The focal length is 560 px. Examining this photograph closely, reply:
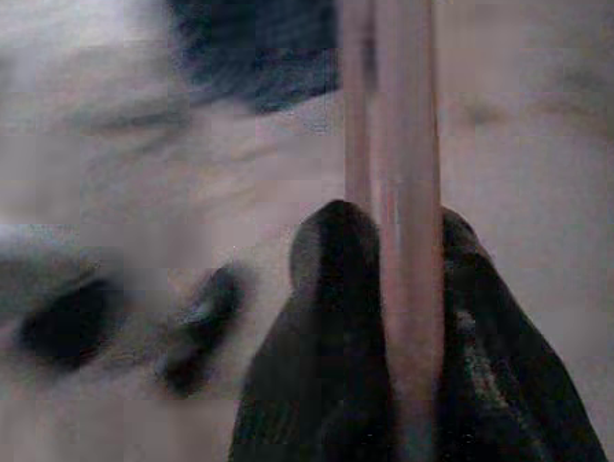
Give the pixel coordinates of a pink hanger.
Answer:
[390,79]

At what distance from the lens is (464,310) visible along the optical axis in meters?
0.07

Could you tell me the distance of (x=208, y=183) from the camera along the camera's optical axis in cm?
84.4

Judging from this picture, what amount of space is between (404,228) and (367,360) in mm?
16

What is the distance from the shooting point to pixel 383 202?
67mm

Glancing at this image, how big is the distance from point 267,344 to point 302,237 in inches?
0.71

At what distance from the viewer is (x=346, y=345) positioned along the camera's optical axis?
0.06 meters

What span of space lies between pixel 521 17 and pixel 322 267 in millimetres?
867

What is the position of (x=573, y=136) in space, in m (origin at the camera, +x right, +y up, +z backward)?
(0.382, 0.135, -0.771)

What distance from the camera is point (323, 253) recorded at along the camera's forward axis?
0.07m

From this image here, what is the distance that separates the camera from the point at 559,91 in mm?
779

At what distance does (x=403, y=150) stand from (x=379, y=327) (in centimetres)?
2.1

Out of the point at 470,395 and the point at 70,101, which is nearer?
the point at 470,395

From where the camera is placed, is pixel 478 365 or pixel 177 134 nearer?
pixel 478 365

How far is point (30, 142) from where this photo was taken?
0.94 meters

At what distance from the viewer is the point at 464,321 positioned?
64 millimetres

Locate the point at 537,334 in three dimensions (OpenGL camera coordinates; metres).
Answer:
(0.027, -0.012, -0.065)
